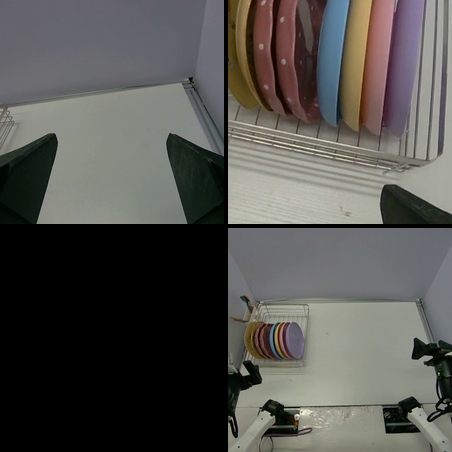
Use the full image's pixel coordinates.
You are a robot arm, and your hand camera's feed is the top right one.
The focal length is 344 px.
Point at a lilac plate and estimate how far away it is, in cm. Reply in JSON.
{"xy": [407, 39], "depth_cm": 34.4}
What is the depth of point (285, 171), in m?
0.49
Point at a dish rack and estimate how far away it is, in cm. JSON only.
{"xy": [435, 57], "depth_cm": 57.9}
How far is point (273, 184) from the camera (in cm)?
48.4
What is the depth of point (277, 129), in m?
0.52
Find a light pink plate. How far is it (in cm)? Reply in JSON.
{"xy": [377, 53], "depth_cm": 34.7}
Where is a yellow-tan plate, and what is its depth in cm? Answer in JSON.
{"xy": [358, 48], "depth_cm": 34.8}
